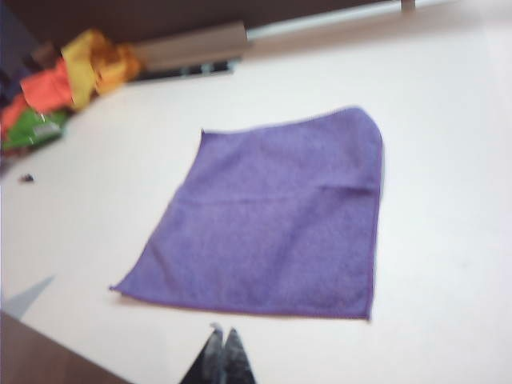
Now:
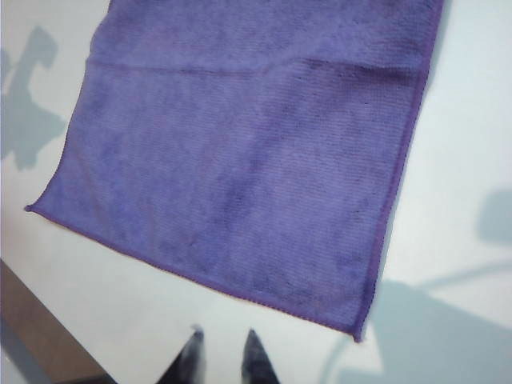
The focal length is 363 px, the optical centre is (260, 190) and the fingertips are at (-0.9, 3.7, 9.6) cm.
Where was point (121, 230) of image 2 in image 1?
[191, 292]
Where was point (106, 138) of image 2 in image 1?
[182, 240]
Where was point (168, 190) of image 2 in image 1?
[230, 263]
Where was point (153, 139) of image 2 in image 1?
[218, 237]
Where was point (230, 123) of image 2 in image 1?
[273, 223]
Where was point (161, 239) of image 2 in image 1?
[226, 290]
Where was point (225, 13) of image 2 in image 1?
[266, 175]
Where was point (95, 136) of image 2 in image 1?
[174, 239]
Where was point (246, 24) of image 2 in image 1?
[279, 179]
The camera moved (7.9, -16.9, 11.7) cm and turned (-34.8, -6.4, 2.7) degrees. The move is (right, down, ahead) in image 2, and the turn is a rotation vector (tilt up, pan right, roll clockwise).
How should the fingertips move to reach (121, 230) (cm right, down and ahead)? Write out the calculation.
Same point in image 1: (191, 292)
Lens distortion: small
Corrected for the turn = (191, 292) rotated by (34.8, 6.4, -2.7) degrees = (232, 67)
Parallax in y = 67 - 230 = -163 px
Pixels from centre = 67 - 190 = -123 px
Depth = (focal length · move down - pixels from centre · move ahead) / parallax = (363 · (-16.9) - (-123) · 11.7) / (-163) = (-6134.7 - (-1439.1)) / (-163) = -4695.6 / (-163) = 28.8 cm
Right of the camera = (x - centre x) · depth / focal length = (121 - 260) · 28.8 / 363 = -11.0 cm
Down from the camera = (y - centre y) · depth / focal length = (230 - 190) · 28.8 / 363 = 3.2 cm
From the fingertips = (right, down, depth) - fingertips = (-11.0, 3.2, 28.8) - (-0.9, 3.7, 9.6) = (-10.1, -0.5, 19.2) cm
Is that point where the fingertips would close? no
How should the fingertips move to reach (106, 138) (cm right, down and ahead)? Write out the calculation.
Same point in image 1: (182, 240)
Lens distortion: small
Corrected for the turn = (182, 240) rotated by (34.8, 6.4, -2.7) degrees = (216, 10)
Parallax in y = 10 - 138 = -128 px
Pixels from centre = 10 - 190 = -180 px
Depth = (focal length · move down - pixels from centre · move ahead) / parallax = (363 · (-16.9) - (-180) · 11.7) / (-128) = (-6134.7 - (-2106)) / (-128) = -4028.7 / (-128) = 31.5 cm
Right of the camera = (x - centre x) · depth / focal length = (106 - 260) · 31.5 / 363 = -13.4 cm
Down from the camera = (y - centre y) · depth / focal length = (138 - 190) · 31.5 / 363 = -4.5 cm
From the fingertips = (right, down, depth) - fingertips = (-13.4, -4.5, 31.5) - (-0.9, 3.7, 9.6) = (-12.5, -8.2, 21.9) cm
Is that point where the fingertips would close? no
